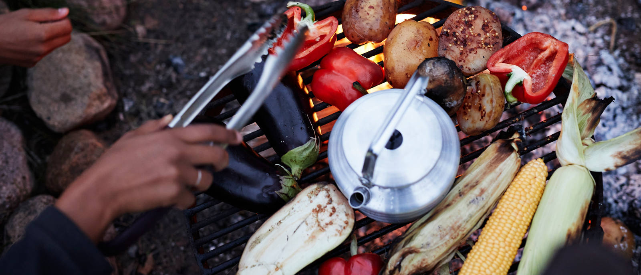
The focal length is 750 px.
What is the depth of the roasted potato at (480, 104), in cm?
90.9
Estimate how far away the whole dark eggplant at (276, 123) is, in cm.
93.5
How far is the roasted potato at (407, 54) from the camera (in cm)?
92.9
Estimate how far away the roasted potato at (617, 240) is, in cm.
100.8
